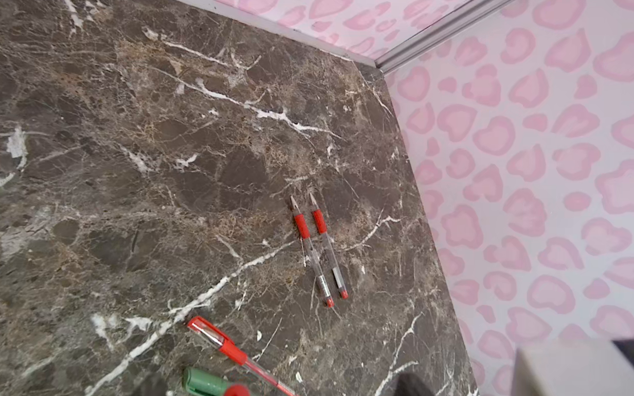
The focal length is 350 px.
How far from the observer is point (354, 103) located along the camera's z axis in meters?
0.628

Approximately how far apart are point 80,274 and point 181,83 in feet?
0.653

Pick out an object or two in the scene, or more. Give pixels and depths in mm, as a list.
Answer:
- capped red pen (241, 358): 308 mm
- green pen (209, 385): 276 mm

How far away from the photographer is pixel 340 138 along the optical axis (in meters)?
0.560

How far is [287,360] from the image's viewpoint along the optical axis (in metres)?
0.363

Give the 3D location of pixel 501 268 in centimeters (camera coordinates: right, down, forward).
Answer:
(36.8, 13.3, 74.8)

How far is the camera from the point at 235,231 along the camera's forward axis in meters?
0.349

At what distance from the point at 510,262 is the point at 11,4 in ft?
2.727

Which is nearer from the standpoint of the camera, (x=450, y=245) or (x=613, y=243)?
(x=613, y=243)

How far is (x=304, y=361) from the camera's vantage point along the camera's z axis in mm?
380

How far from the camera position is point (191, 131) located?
336mm

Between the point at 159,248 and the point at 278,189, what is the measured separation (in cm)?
16.7

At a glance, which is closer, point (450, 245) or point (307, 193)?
point (307, 193)

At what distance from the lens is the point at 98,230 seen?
247 millimetres

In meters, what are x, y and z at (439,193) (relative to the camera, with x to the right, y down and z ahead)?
(0.265, -0.010, 0.795)

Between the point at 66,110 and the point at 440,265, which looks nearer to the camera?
the point at 66,110

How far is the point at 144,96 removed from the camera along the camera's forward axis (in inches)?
11.99

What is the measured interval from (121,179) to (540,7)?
2.429ft
